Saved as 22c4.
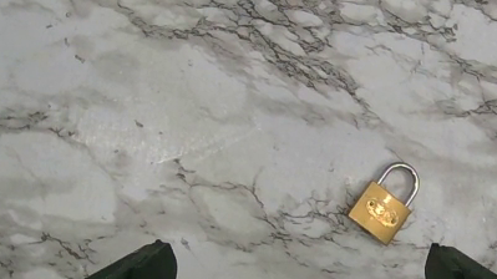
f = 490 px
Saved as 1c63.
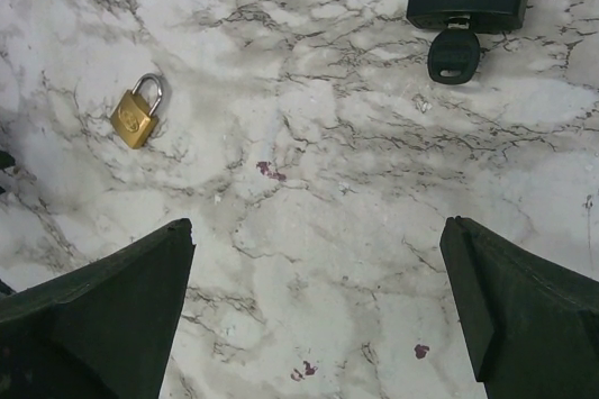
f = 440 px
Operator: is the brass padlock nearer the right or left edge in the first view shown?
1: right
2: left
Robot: 1: right
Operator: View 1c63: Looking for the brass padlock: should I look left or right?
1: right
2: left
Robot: 2: left
